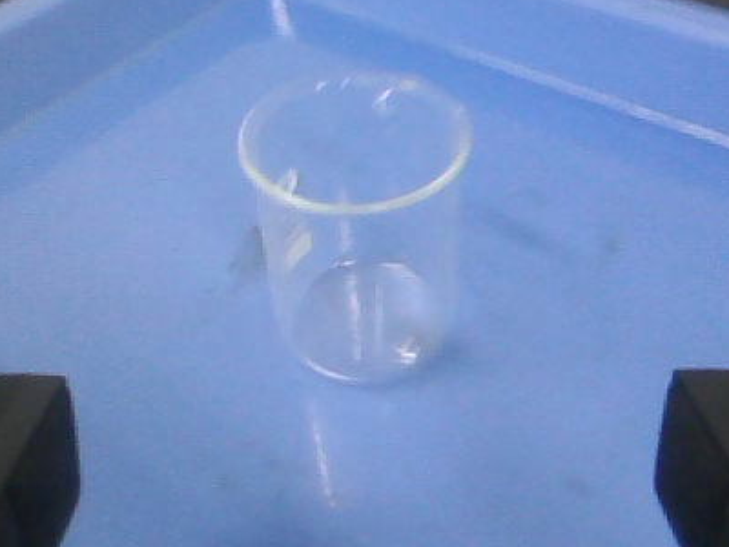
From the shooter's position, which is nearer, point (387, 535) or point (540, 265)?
point (387, 535)

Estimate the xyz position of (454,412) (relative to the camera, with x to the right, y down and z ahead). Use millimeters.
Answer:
(21, 33, 217)

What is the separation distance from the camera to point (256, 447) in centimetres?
21.2

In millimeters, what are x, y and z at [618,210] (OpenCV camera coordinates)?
(74, -18, 263)

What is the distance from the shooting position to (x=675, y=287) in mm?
244

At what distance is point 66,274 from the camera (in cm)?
24.6

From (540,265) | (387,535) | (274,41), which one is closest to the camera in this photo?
(387,535)

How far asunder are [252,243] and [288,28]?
4.42 inches

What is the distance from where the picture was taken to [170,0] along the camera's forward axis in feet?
1.034

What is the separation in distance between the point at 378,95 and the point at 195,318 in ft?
0.248

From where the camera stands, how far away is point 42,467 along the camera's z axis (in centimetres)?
9.9

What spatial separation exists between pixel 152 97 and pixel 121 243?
0.235 ft

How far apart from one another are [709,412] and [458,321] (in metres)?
0.138

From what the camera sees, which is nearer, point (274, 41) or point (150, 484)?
point (150, 484)

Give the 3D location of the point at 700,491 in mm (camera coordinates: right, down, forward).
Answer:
(36, 23, 98)

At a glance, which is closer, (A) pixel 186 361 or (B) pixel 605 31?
(A) pixel 186 361

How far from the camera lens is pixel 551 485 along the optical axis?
20.5 cm

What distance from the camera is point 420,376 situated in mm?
224

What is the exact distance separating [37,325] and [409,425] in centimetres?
9.8

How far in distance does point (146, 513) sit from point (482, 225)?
119 millimetres

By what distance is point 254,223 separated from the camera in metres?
0.260

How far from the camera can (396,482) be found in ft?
0.675

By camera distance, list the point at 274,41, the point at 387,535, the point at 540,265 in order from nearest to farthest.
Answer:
the point at 387,535 < the point at 540,265 < the point at 274,41
